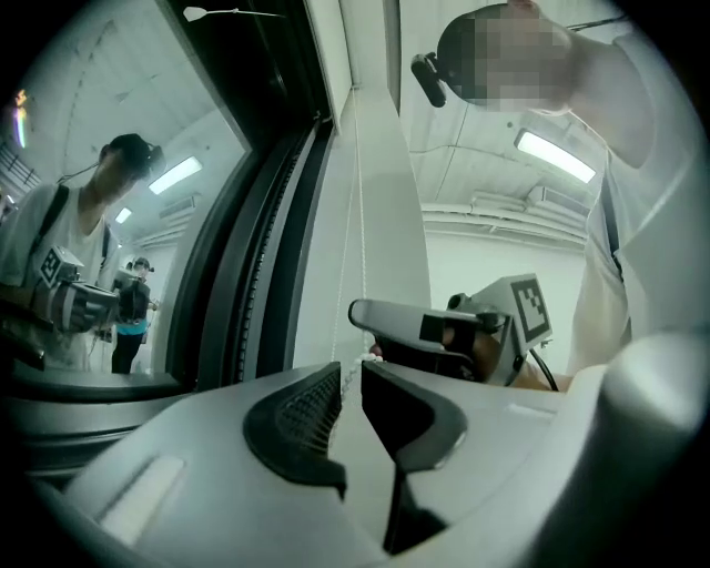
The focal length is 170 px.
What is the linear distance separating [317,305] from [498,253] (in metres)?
2.708

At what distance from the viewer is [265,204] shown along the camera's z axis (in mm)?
271

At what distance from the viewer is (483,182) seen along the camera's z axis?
1.486 metres

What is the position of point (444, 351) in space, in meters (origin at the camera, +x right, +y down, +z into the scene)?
(0.071, 0.053, 0.115)

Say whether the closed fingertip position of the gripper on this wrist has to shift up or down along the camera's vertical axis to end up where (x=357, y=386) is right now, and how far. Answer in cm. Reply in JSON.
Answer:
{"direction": "down", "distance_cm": 11.2}

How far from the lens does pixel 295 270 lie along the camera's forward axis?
0.277 meters

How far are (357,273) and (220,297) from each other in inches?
9.17

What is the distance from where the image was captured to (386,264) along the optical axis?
0.297 m

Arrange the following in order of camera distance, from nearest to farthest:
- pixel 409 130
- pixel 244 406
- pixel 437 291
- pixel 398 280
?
pixel 244 406, pixel 398 280, pixel 409 130, pixel 437 291

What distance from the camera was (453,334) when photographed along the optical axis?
0.119 metres

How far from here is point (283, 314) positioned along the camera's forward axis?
0.255 m

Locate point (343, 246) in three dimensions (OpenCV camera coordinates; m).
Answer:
(-0.018, -0.069, 0.321)

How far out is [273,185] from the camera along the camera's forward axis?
0.934 ft

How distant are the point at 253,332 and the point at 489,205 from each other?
94.85 inches

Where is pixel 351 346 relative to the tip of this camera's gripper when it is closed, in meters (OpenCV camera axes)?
(-0.010, 0.052, 0.152)

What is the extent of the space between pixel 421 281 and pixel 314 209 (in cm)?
26.3

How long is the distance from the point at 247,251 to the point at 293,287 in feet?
0.315

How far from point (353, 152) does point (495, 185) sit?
215.0cm

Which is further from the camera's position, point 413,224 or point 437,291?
point 437,291

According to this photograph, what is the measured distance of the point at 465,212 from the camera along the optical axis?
1.577 meters

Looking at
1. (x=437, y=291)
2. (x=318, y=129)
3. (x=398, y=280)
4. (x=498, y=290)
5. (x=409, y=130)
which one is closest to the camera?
(x=498, y=290)

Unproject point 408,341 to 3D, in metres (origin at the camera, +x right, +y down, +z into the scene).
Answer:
(0.042, 0.044, 0.118)

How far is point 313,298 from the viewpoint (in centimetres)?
29.6

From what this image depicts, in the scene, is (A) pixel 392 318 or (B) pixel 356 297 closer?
(A) pixel 392 318

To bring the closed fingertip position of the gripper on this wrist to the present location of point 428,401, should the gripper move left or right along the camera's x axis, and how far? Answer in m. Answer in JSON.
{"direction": "right", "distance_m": 0.023}

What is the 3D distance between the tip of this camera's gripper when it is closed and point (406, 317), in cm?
4.4

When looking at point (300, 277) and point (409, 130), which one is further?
point (409, 130)
